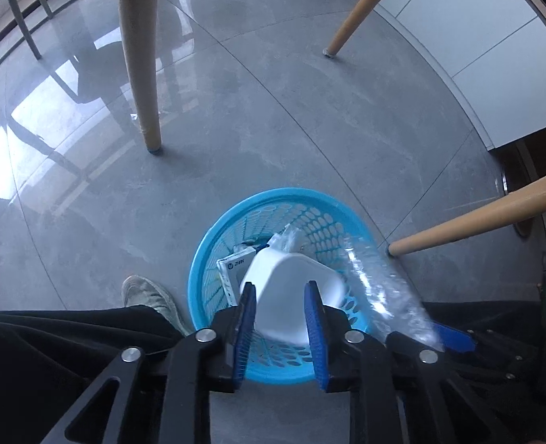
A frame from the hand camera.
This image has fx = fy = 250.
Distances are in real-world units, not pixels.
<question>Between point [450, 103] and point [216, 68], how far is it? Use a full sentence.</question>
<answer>A straight line from point [216, 68] to point [450, 103] would be 97.5 cm long.</answer>
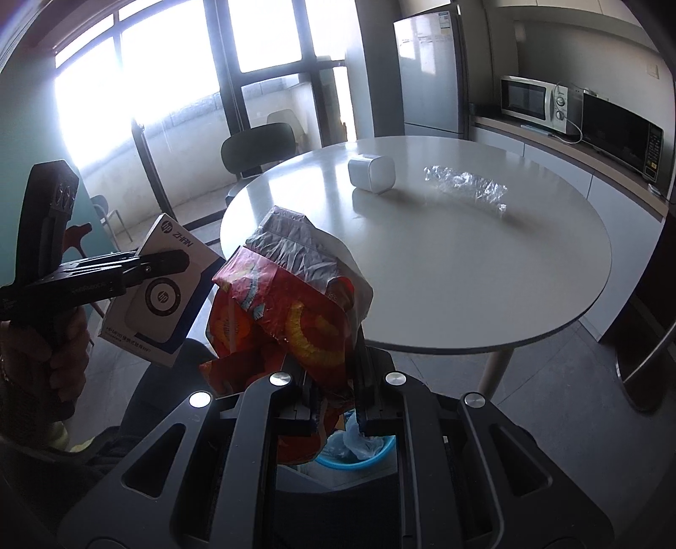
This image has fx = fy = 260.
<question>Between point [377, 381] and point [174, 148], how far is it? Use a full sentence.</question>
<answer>A straight line from point [174, 148] to point [377, 381] would be 315.6 cm long.</answer>
